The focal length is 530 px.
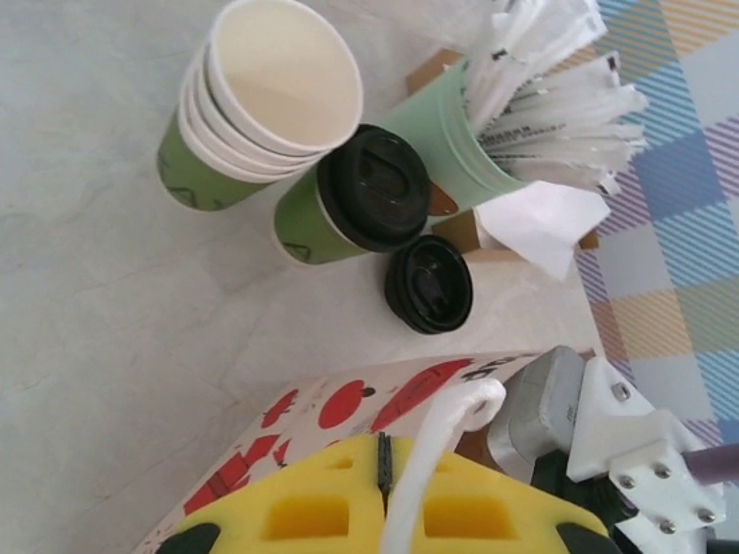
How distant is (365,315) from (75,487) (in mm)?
243

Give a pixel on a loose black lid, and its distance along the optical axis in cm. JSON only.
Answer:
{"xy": [427, 286], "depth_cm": 48.7}

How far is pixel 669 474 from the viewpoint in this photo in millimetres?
114

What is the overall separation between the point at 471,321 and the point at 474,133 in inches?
9.20

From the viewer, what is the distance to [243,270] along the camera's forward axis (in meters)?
0.405

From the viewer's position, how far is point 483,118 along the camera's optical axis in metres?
0.346

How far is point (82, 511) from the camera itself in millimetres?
315

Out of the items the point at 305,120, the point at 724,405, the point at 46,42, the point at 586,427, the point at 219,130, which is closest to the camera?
the point at 586,427

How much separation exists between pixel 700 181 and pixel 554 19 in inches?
16.07

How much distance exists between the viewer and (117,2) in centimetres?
38.9

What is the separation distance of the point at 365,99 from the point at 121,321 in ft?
1.011

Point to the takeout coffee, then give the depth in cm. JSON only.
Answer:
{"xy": [357, 199], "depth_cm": 32.5}

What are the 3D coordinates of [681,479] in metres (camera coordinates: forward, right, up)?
(0.112, 0.068, -0.044)

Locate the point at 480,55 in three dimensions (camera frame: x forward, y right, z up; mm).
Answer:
(329, 71, 141)

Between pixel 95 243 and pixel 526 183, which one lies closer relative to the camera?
pixel 95 243

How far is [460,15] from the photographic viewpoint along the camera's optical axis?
639mm

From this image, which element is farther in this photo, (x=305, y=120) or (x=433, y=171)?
(x=433, y=171)

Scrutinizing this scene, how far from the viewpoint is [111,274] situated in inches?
13.79

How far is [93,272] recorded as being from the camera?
0.344 metres
